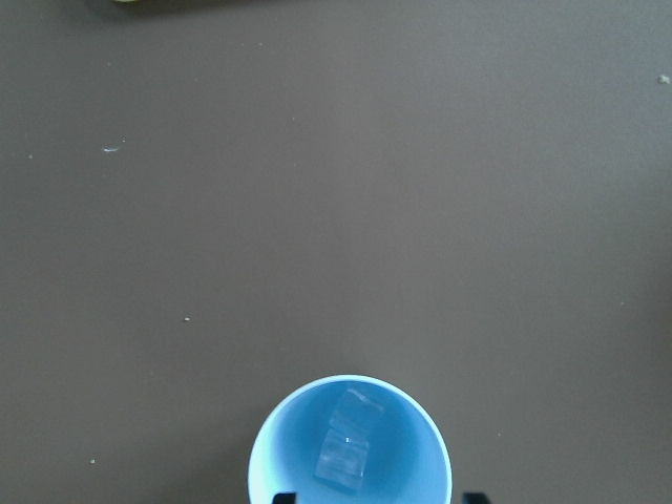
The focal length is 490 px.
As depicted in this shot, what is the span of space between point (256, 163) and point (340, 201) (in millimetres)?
56

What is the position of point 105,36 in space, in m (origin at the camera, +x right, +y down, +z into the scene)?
(-0.150, -0.138, 0.313)

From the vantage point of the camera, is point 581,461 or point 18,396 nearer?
point 581,461

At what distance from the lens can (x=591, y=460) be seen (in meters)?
0.255

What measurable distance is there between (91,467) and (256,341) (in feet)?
0.381

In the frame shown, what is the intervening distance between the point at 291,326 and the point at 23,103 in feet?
0.737

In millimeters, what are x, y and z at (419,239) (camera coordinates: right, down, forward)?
(47, -6, 279)

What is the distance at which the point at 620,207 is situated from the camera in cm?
27.4

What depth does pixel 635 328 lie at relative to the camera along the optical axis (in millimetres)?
263

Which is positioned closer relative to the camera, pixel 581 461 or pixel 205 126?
pixel 581 461

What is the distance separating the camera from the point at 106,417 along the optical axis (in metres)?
0.276

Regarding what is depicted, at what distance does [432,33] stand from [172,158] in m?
0.176

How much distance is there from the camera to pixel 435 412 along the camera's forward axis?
0.264 metres

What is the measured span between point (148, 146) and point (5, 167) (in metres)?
0.093

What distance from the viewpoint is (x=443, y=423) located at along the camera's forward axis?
0.263m

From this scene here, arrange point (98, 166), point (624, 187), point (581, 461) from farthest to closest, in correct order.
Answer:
point (98, 166), point (624, 187), point (581, 461)

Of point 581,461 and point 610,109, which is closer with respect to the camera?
point 581,461

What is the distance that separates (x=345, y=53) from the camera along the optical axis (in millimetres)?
299

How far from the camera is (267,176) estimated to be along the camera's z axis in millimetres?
291

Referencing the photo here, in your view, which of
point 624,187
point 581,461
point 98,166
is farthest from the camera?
point 98,166

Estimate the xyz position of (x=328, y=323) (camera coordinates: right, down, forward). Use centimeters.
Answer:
(-0.5, 4.2, 27.5)

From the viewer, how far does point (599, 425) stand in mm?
257

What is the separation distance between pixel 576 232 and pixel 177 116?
0.246 metres
